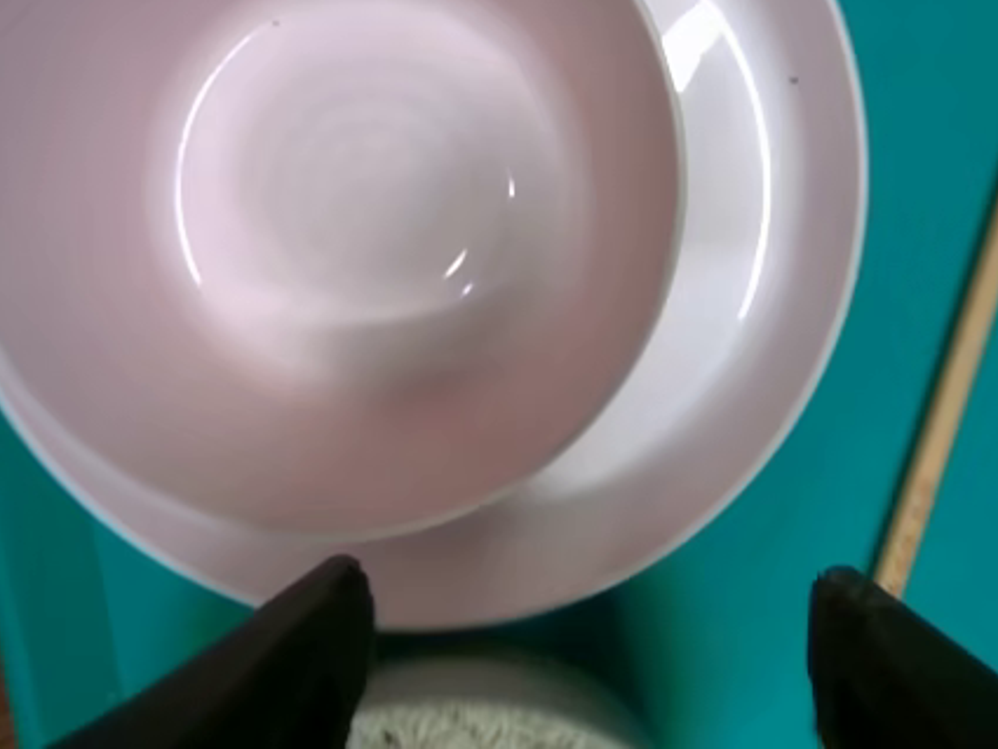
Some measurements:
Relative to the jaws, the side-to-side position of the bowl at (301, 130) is 62 millimetres left.
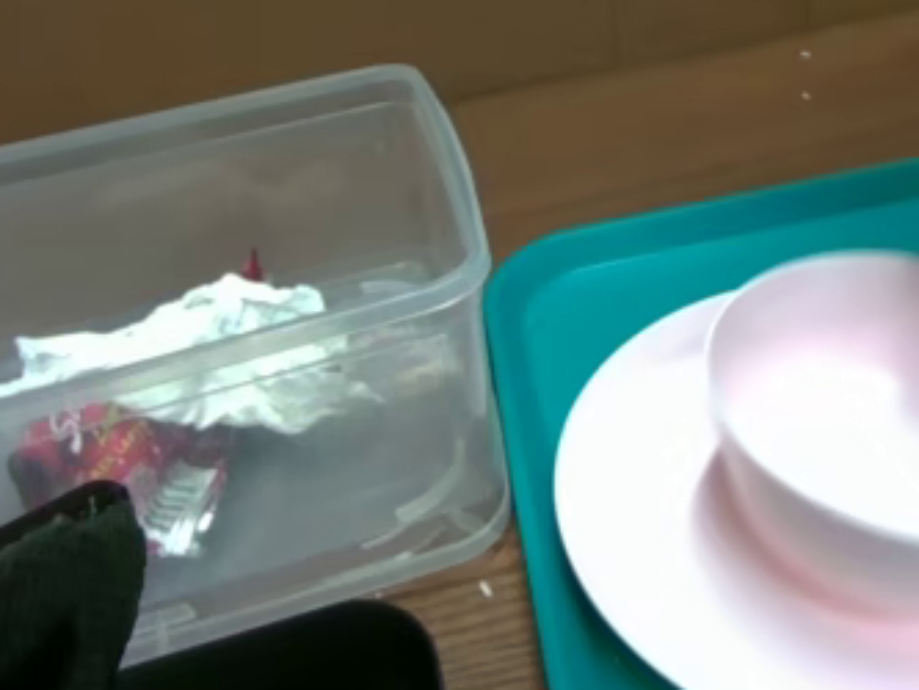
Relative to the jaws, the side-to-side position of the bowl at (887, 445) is 106 millimetres right.
